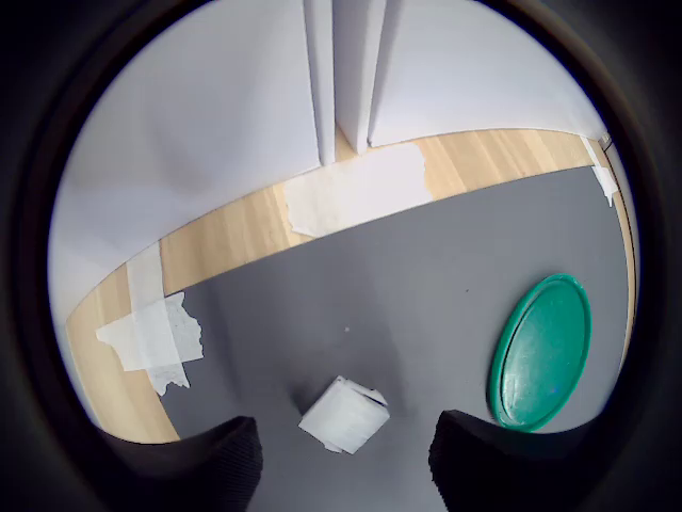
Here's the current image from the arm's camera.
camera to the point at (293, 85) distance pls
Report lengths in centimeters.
6.4 centimeters
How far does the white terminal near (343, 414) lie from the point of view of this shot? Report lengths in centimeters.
9.4 centimeters
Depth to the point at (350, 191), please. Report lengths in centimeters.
12.1 centimeters
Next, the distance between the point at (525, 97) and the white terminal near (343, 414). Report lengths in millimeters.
165 millimeters
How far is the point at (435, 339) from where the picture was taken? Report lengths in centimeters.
10.9 centimeters
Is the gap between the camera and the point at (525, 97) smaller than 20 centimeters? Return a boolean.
True
